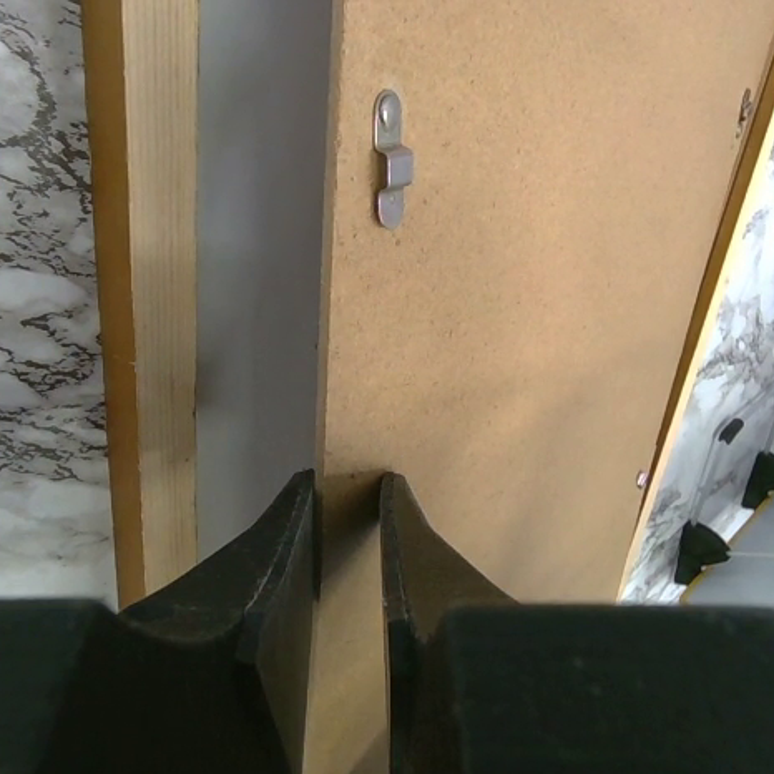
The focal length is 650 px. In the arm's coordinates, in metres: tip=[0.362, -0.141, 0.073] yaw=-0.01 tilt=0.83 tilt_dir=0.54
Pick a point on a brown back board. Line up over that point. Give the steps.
Brown back board: at (557, 333)
Spot straight below the gripper: (260, 431)
Gap right in the image: about 0.099 m
Gap up in the image: about 0.009 m
Image right, in the arm's axes = (cos(yaw), sin(yaw)) = (cos(-0.01), sin(-0.01)) = (1.000, -0.010)
Image up, in the arm's axes = (-sin(yaw), cos(yaw)) = (0.010, 1.000)
Move = gap right * image right + gap up * image up = 0.099 * (1.000, -0.010) + 0.009 * (0.010, 1.000) = (0.099, 0.008) m
Goal = tip + move = (0.362, -0.141) + (0.099, 0.008) = (0.461, -0.133) m
Distance to move = sqrt(0.099^2 + 0.008^2) = 0.099 m
Already lined up (within 0.02 m)? 0.099 >= 0.02, so no
